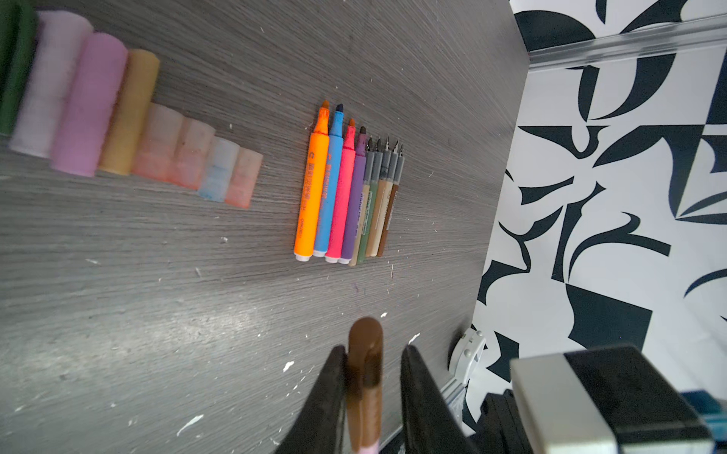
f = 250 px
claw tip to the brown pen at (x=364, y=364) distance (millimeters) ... 5
